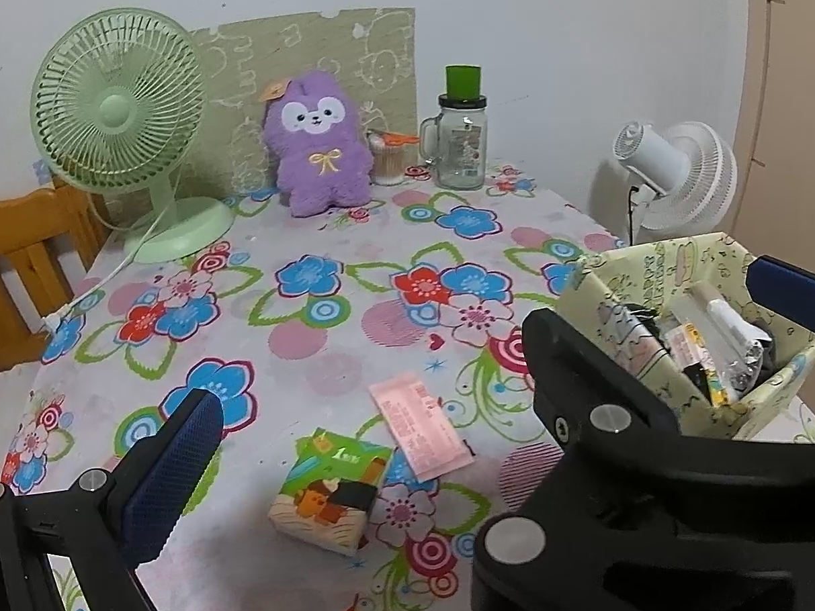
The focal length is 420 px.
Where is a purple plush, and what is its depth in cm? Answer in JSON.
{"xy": [318, 144], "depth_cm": 53.6}
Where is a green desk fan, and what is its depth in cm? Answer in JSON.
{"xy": [116, 113], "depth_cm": 33.3}
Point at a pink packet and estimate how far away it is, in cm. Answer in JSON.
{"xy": [429, 444], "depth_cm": 25.5}
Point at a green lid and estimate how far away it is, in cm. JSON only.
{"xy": [463, 80], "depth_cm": 53.3}
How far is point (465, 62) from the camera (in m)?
0.648
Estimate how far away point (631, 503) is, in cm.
4.9
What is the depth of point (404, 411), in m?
0.278
